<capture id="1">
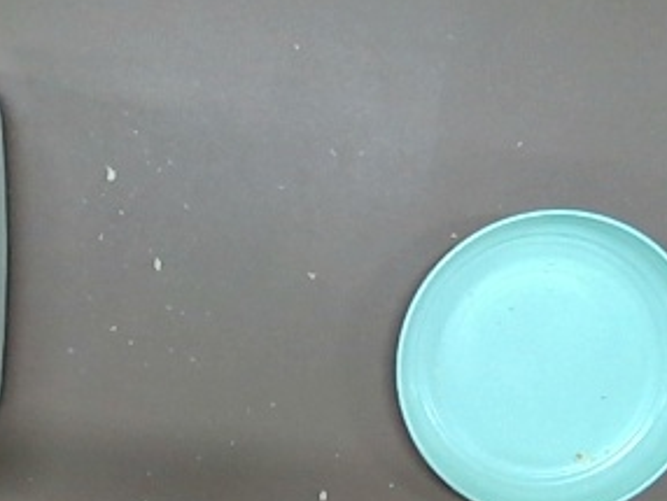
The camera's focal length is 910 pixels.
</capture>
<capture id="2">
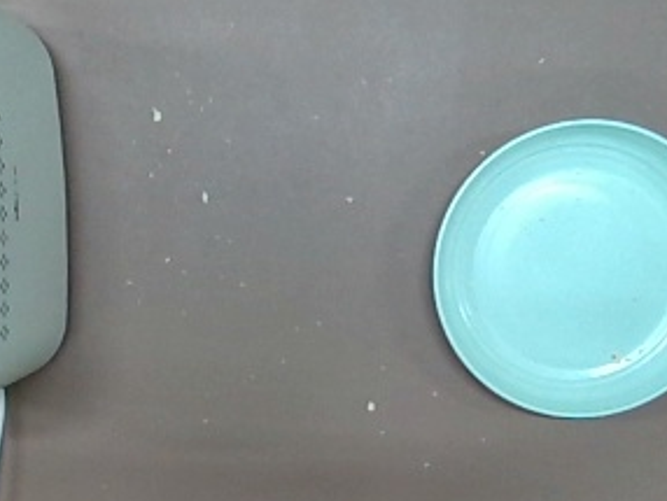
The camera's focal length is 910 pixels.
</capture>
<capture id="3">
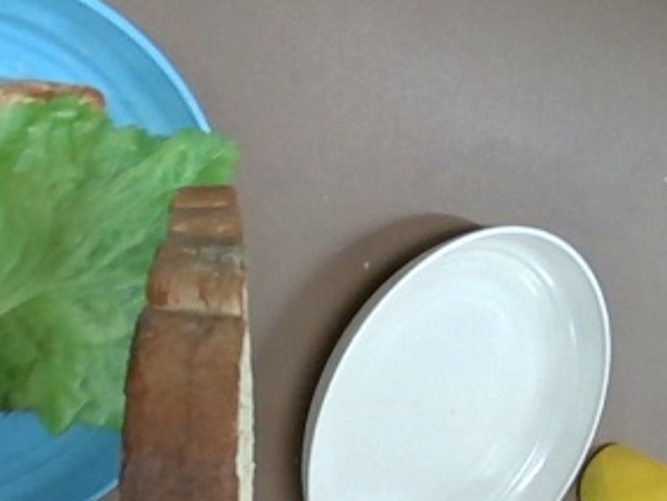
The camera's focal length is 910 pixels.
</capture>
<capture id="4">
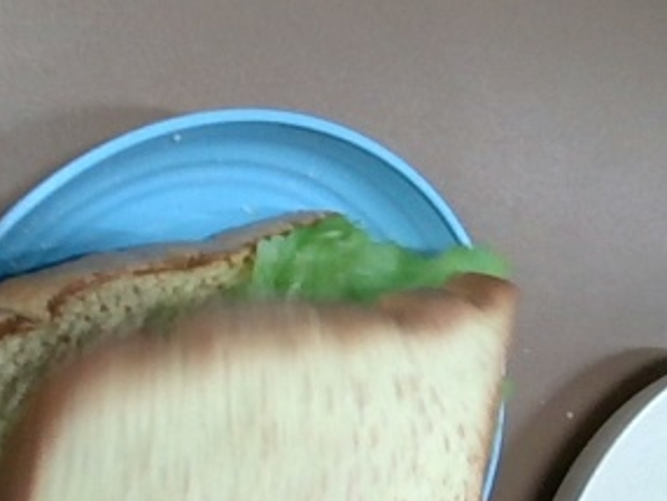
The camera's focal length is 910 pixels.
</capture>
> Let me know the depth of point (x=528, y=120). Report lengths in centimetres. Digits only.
34
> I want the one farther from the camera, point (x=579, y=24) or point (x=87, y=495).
point (x=579, y=24)
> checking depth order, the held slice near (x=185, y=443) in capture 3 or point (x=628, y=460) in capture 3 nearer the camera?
held slice near (x=185, y=443) in capture 3
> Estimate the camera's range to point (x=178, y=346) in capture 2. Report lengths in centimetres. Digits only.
63
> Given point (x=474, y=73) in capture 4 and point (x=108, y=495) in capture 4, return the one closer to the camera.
point (x=108, y=495) in capture 4
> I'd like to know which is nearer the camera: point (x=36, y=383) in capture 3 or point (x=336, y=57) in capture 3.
point (x=36, y=383) in capture 3
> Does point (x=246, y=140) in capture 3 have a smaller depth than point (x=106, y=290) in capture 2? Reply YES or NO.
YES
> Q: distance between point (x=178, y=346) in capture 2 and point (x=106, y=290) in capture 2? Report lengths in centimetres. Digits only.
6
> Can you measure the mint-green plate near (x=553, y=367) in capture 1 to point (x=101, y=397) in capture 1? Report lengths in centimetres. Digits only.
29
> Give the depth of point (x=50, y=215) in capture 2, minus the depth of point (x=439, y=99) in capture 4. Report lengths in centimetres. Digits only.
26
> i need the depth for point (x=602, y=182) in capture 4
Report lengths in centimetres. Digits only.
37
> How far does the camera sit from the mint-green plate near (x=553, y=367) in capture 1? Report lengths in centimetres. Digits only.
59
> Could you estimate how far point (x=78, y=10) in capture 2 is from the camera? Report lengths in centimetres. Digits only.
62
